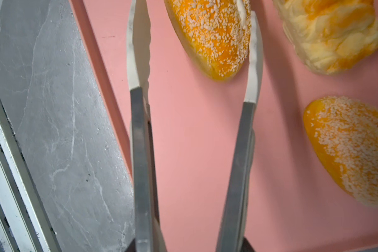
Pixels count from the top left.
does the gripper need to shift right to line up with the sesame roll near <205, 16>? Yes.
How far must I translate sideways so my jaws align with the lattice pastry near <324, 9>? Right: 10.7 cm.
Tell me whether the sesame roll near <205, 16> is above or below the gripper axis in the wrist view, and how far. Up: 8.7 cm.
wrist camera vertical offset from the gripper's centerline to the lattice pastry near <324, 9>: Up: 9.1 cm.
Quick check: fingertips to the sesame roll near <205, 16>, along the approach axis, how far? 11.9 cm.
